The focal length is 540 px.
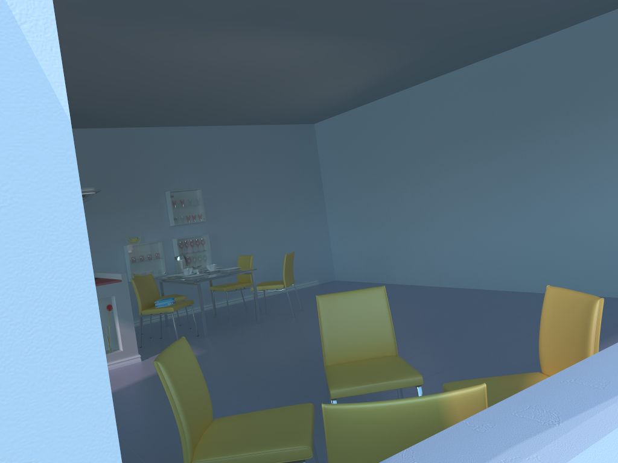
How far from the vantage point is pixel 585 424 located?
84cm

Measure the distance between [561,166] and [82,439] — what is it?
17.6ft

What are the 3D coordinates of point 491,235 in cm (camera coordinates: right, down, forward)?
(198, 4, 579)

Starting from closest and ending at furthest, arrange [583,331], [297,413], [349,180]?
[583,331]
[297,413]
[349,180]

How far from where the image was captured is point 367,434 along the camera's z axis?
3.65ft

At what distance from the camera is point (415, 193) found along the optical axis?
22.0 ft

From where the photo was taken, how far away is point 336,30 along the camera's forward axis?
4203 mm

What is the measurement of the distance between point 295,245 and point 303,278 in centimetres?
52

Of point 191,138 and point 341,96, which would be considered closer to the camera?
point 341,96

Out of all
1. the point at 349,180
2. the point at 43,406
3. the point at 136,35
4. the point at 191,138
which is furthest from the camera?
the point at 349,180

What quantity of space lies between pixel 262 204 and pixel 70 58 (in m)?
4.07

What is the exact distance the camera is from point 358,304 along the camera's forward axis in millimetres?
2604

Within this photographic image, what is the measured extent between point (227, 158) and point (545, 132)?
4.18 m

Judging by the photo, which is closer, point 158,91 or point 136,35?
point 136,35

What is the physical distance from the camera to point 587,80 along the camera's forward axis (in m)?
4.85

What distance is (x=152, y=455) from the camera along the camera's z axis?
270cm

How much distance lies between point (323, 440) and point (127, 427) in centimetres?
128

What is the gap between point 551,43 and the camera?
16.9 ft

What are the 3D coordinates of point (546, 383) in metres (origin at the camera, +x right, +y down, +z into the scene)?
(0.46, 0.29, 1.03)

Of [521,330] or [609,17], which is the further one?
[609,17]

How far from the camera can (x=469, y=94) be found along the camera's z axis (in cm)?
595

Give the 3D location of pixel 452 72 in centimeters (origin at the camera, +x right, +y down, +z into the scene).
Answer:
(164, -183, 614)

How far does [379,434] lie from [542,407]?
34cm
